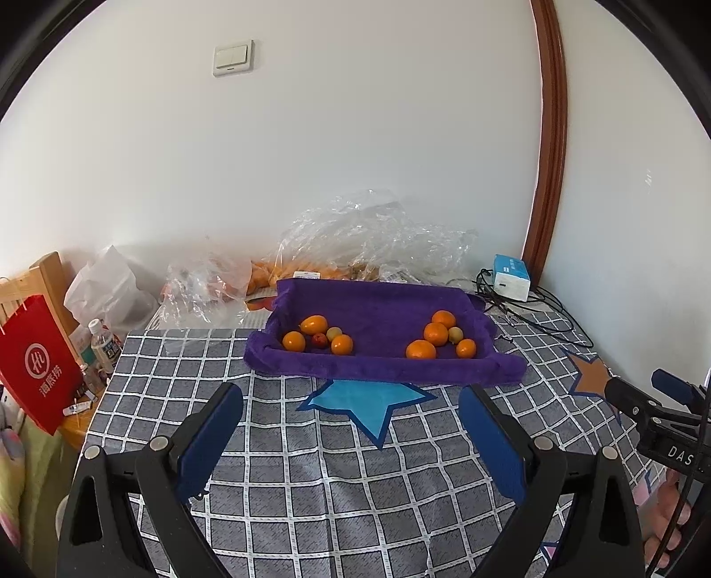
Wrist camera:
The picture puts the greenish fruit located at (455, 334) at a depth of 41 centimetres.
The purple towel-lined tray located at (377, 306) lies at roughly 50 centimetres from the camera.
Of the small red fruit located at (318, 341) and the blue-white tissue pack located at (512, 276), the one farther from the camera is the blue-white tissue pack.
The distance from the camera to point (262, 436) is 27 centimetres.
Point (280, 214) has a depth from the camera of 56 centimetres.
